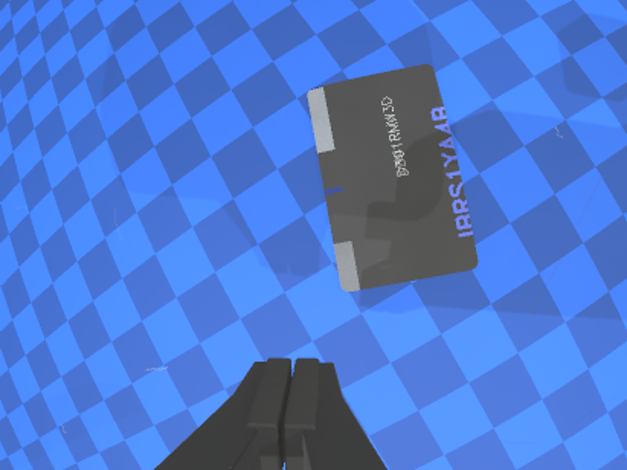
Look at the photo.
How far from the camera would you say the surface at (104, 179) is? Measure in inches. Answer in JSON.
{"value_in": 7.8}
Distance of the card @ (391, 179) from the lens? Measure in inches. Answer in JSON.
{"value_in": 6.5}
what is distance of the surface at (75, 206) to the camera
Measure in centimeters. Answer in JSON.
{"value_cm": 20.3}
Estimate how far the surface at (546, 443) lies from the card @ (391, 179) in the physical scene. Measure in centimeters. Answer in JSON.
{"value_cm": 12.5}
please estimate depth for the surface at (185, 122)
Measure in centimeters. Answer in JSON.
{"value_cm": 19.1}
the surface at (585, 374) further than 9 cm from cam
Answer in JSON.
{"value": true}
